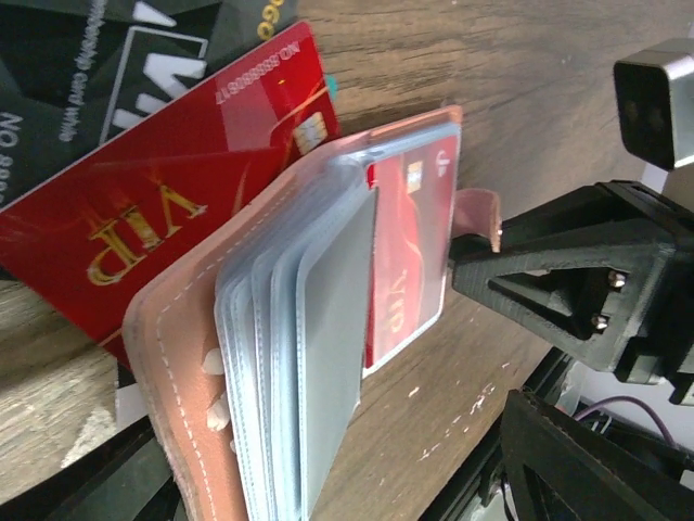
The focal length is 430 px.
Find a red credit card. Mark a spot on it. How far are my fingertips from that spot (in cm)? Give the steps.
Where the fingertips would meet: at (354, 419), depth: about 9.5 cm
Red credit card: at (92, 233), depth: about 8.5 cm
Forward = object depth - fingertip depth = 8.5 - 9.5 = -1.0 cm
Right of the fingertips: about -5.3 cm
Down from the fingertips: about -4.1 cm
Total distance = sqrt(forward^2 + right^2 + down^2) = sqrt((-1.0)^2 + (-5.3)^2 + (-4.1)^2) = 6.8 cm
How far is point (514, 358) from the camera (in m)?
0.372
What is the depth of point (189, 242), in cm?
10.0
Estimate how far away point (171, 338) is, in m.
0.072
